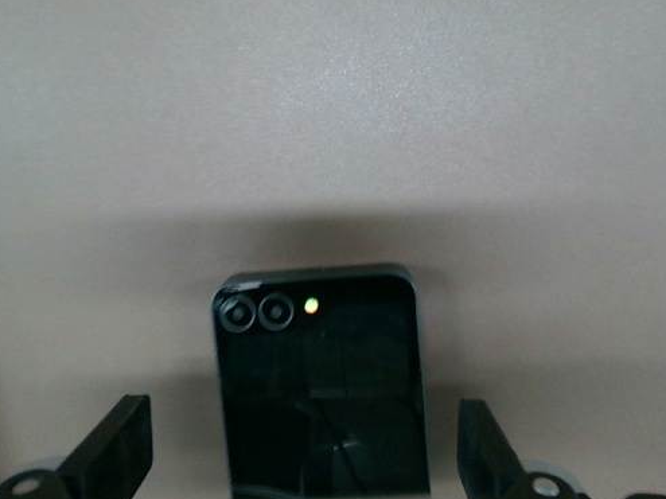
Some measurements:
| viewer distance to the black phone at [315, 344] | 172 mm |
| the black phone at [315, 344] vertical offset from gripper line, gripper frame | 18 mm up |
